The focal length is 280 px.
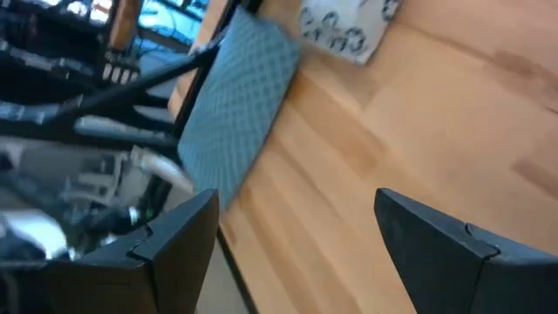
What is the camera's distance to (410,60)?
26.7cm

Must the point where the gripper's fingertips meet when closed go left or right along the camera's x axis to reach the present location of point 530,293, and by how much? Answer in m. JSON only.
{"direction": "right", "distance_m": 0.034}

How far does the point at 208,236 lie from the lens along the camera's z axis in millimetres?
93

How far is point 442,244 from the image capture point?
0.07 metres

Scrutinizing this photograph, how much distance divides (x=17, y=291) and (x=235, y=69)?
40.0 centimetres

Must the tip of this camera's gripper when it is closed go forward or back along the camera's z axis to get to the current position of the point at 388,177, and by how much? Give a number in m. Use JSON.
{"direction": "forward", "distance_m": 0.159}

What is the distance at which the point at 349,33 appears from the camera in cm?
29.1

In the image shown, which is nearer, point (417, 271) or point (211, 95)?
point (417, 271)

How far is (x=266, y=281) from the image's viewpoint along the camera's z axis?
37.0 centimetres

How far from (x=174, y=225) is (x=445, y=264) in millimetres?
69

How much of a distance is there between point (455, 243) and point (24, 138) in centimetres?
54.9

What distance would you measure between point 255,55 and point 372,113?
0.18 m

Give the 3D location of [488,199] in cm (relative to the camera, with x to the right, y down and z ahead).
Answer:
(15.6, 3.2, 20.9)

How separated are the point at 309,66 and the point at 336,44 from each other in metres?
0.06

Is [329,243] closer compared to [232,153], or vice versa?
[329,243]

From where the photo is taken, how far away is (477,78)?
8.81 inches

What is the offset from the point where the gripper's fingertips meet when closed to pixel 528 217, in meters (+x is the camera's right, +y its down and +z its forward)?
(0.160, 0.023, 0.082)

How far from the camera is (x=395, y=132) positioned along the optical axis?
0.27 m

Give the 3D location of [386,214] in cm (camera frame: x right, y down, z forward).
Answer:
(3.8, 2.0, 9.8)

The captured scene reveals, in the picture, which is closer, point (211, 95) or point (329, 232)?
point (329, 232)

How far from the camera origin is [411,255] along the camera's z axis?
0.08m

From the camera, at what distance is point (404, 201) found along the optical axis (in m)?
0.09

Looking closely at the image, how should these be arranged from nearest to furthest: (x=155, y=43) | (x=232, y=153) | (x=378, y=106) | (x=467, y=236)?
(x=467, y=236), (x=378, y=106), (x=232, y=153), (x=155, y=43)

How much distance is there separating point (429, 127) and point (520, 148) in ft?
0.21

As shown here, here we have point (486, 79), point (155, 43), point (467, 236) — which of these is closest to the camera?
point (467, 236)

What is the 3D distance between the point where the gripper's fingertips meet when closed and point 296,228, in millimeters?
245

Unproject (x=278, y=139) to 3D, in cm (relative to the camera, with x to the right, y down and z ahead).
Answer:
(0.1, -2.3, 38.9)
